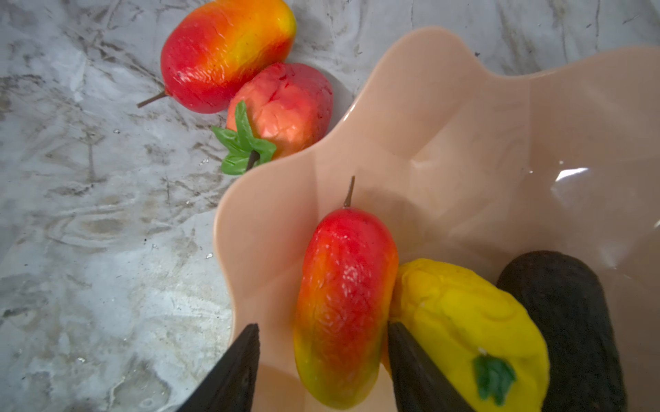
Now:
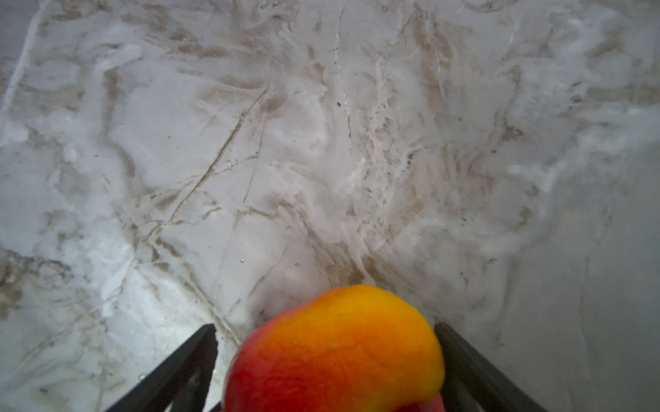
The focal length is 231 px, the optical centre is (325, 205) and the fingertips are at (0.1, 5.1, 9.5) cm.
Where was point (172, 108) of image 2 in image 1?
out of view
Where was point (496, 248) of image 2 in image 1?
out of view
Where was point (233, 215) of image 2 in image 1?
[154, 13]
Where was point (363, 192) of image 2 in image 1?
out of view
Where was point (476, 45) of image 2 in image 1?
out of view
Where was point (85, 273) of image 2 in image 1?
[53, 77]
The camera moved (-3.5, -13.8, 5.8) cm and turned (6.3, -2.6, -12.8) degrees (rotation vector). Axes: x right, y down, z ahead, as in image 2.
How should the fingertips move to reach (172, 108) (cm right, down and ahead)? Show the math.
In image 1: out of view, so can't triangulate
Depth ≈ 13.8 cm
Right of the camera ≈ -9.2 cm
Down from the camera ≈ -5.4 cm
Offset = (right, down, depth) − fingertips = (-9.2, -5.4, 13.8) − (0.1, 5.1, 9.5) = (-9.3, -10.5, 4.3) cm
Is that point where the fingertips would close? no
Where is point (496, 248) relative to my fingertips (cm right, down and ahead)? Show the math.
In image 1: out of view, so can't triangulate
Depth ≈ 12.2 cm
Right of the camera ≈ 9.1 cm
Down from the camera ≈ 2.1 cm
Offset = (right, down, depth) − fingertips = (9.1, 2.1, 12.2) − (0.1, 5.1, 9.5) = (9.0, -3.0, 2.7) cm
Is that point where the fingertips would close? no
